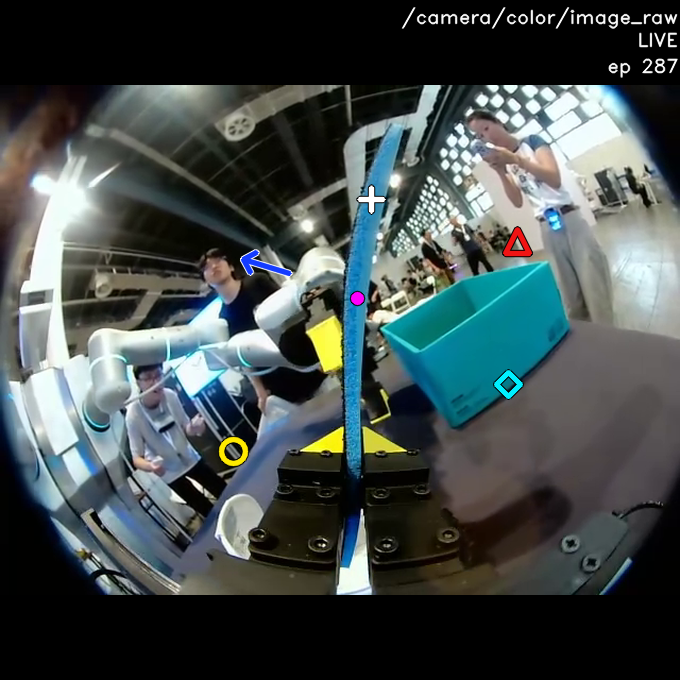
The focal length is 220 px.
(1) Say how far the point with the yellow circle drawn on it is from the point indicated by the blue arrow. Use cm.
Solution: 585
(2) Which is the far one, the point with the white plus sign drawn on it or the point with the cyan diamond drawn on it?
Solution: point with the cyan diamond drawn on it
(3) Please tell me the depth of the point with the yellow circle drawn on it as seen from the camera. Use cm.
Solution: 238
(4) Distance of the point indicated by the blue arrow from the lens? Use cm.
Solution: 607
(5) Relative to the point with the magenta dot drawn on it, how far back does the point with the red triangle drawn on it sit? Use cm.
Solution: 425
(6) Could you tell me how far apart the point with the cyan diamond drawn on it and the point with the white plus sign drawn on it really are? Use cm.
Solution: 34
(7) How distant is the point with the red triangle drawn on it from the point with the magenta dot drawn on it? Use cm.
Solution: 669
